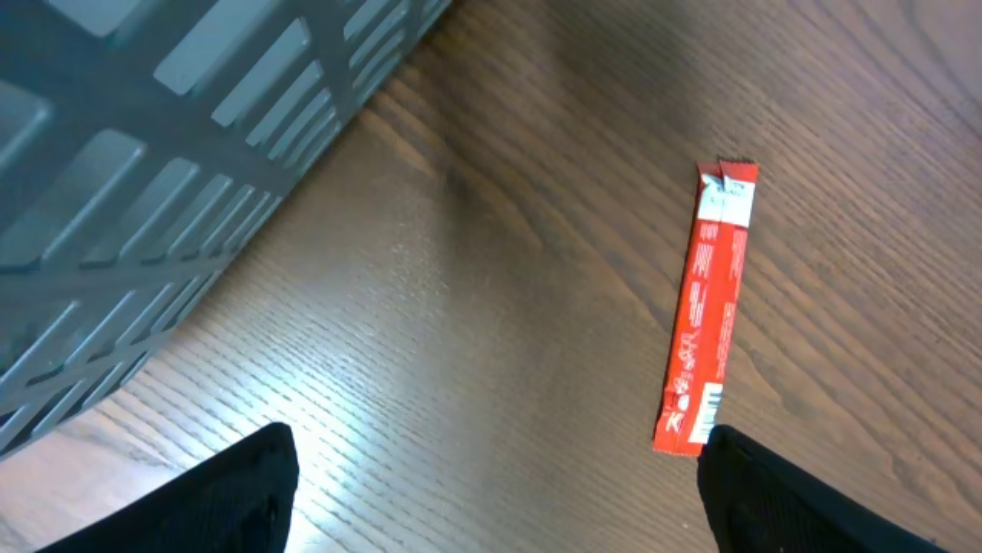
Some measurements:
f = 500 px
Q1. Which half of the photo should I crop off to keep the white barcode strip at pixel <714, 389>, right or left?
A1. Left.

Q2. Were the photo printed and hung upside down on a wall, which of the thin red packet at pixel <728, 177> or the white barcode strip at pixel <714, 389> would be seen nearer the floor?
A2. The thin red packet.

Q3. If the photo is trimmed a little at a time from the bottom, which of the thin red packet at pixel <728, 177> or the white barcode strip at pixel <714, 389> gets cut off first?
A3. The white barcode strip.

